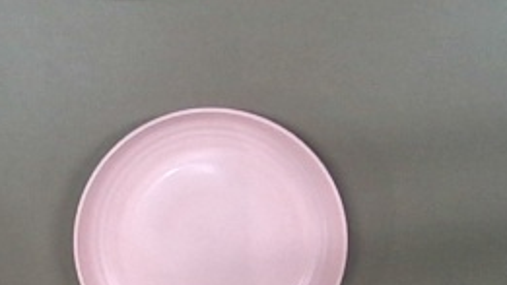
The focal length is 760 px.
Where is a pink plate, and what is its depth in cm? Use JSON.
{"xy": [210, 221], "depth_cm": 56.3}
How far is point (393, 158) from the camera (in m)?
0.56
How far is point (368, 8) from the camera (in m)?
0.54
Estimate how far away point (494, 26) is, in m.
0.54
